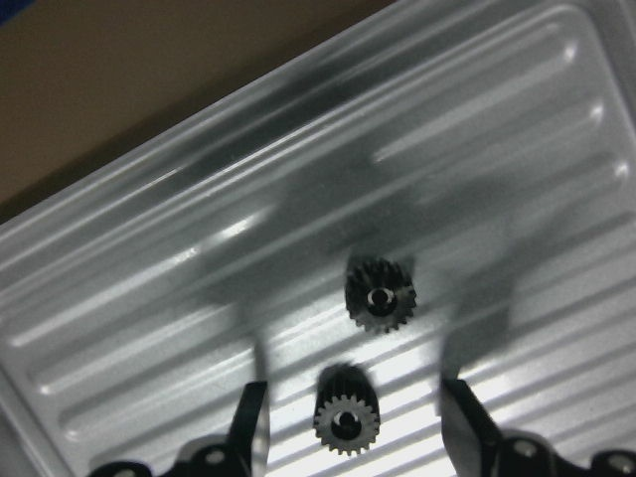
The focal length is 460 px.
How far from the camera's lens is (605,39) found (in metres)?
0.13

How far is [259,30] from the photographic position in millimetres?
138

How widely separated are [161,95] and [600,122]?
0.13m

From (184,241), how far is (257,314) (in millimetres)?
33

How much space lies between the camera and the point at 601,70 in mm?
133

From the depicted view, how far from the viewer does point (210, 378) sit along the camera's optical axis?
0.16 meters

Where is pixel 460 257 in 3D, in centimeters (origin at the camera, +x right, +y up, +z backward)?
(4.4, -0.6, -14.5)

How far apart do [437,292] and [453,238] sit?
0.059 ft

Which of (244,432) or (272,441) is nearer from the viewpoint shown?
(244,432)

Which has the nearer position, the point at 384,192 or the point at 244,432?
the point at 244,432

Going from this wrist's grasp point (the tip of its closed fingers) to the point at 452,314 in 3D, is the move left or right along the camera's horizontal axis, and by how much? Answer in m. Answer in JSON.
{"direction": "right", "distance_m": 0.031}

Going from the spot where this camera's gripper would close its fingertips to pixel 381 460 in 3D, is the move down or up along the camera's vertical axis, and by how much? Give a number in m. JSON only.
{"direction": "down", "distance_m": 0.018}

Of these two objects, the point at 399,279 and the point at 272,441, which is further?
the point at 272,441

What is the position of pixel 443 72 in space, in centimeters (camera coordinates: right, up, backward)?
(3.6, 4.9, -13.5)

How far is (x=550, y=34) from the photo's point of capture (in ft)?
0.43

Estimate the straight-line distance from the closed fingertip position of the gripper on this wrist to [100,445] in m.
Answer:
0.09

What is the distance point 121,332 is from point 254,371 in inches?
1.83

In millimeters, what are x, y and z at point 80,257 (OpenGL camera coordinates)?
(-78, -6, -151)

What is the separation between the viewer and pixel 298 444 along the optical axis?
0.16 m

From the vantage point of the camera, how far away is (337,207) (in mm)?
144

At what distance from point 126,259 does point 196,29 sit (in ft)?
0.25

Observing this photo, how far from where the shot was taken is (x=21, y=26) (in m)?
0.14

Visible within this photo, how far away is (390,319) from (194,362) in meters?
0.07

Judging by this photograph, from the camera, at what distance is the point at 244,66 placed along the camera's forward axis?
14.0cm

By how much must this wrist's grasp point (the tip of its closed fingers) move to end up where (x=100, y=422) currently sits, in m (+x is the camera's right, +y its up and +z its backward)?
(-0.089, -0.007, -0.002)
